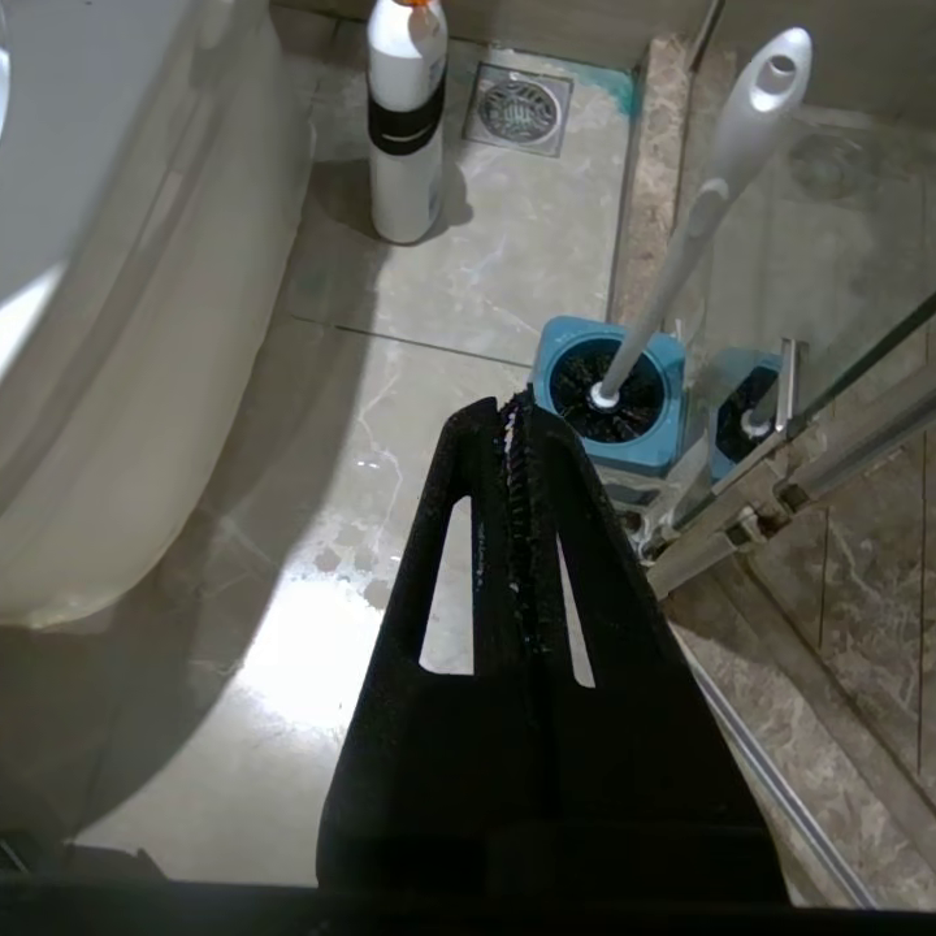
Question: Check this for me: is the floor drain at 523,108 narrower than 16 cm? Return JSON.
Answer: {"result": true}

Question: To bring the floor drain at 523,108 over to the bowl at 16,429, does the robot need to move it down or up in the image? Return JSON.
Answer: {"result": "down"}

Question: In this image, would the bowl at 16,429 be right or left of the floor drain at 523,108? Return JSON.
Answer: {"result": "left"}

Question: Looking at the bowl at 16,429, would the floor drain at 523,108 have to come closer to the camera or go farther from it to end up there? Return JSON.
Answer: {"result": "closer"}

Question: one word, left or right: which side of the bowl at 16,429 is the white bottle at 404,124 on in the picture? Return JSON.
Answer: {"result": "right"}

